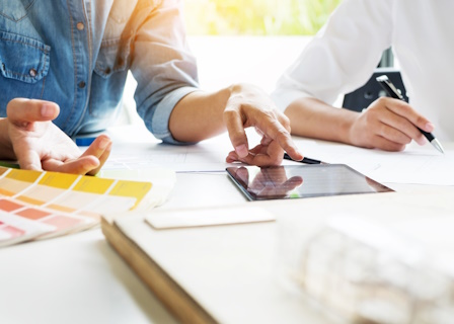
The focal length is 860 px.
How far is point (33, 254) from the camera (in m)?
0.960
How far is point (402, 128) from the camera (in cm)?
163.2
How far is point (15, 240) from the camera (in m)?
0.980
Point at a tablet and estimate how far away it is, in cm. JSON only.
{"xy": [301, 180], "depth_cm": 122.0}
